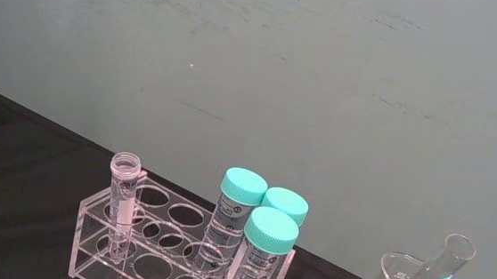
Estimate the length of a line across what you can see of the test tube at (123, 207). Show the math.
Physical span ≈ 1.6 cm
Opposite edges: (109, 207), (133, 208)
Span in the image = √((133 − 109)² + (208 − 207)²) = 24 px
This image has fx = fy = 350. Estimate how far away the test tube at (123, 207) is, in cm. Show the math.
Depth = focal length × physical span / span in the image = 350 × 1.6 / 24 = 23.3 cm
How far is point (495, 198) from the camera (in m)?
0.666
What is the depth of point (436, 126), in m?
0.656
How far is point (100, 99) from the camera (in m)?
0.869
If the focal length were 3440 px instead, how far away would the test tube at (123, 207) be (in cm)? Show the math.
Depth = focal length × physical span / span in the image = 3440 × 1.6 / 24 = 229.3 cm
